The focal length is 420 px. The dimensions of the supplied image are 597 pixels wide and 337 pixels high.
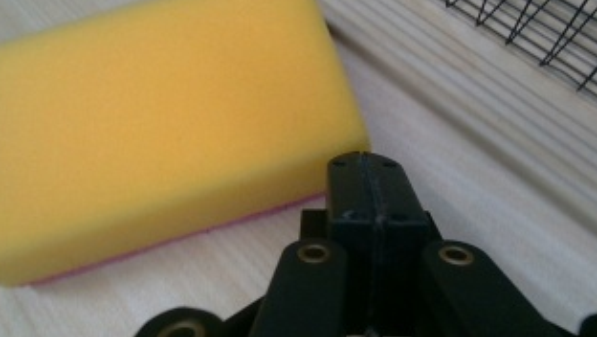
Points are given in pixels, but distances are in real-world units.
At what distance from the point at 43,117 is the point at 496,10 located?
0.495 ft

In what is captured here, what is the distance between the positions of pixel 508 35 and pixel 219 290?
127 mm

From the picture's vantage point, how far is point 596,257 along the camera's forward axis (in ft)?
0.36

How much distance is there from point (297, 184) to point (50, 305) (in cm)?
8.4

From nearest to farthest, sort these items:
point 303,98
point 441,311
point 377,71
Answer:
point 441,311 → point 303,98 → point 377,71

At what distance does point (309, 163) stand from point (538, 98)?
0.269 ft

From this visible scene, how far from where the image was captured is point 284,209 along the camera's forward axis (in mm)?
129

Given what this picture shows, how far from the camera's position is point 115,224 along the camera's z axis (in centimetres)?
10.8

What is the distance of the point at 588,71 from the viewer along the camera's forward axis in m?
0.13

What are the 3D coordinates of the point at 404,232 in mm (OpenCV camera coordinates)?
(19, 11, 72)

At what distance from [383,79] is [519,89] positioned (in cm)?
4.4

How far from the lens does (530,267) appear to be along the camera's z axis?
0.11m

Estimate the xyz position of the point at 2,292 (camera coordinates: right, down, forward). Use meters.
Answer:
(-0.090, 0.038, 0.132)

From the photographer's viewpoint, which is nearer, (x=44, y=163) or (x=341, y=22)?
(x=44, y=163)

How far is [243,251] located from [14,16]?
14.5 cm

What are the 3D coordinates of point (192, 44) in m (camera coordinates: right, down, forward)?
(-0.030, -0.036, 0.120)

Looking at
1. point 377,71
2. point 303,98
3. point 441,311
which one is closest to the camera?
point 441,311

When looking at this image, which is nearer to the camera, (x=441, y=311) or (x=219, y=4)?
(x=441, y=311)

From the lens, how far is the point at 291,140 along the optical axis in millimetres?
105

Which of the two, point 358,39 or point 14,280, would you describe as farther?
point 358,39

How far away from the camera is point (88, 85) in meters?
0.12

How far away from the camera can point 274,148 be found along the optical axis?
10.5 centimetres

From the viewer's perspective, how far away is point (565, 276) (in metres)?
0.11
